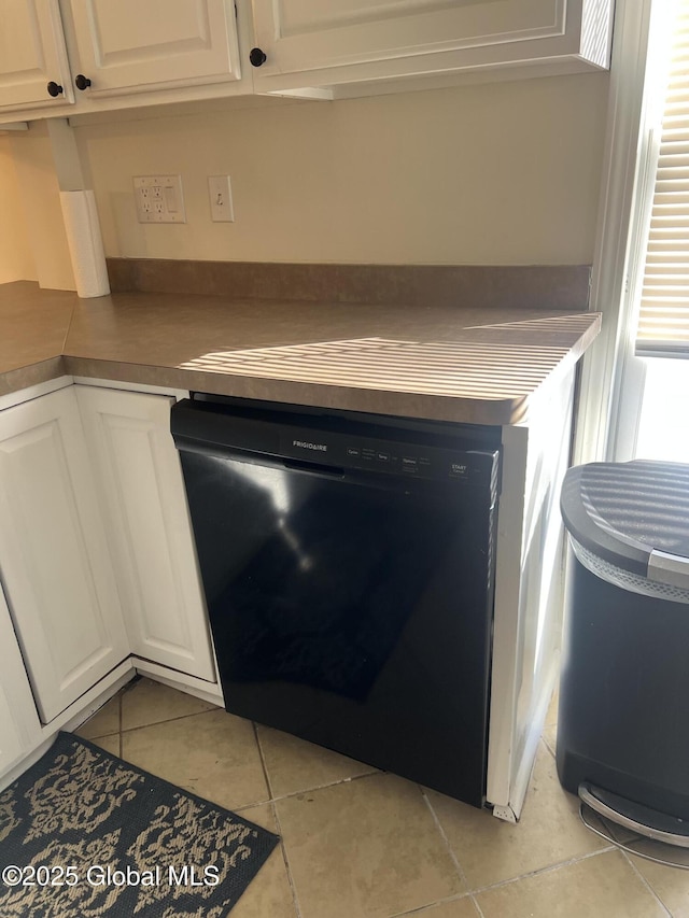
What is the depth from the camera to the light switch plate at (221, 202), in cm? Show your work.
Edges: (218, 175), (223, 222)
True size across the view ≈ 12.8 cm
Size in the image = sqrt((223 - 218)^2 + (222 - 175)^2) = 47 px
Focal length ≈ 690 px
Depth = focal length * true size / size in the image = 690 * 12.8 / 47 = 187.9 cm
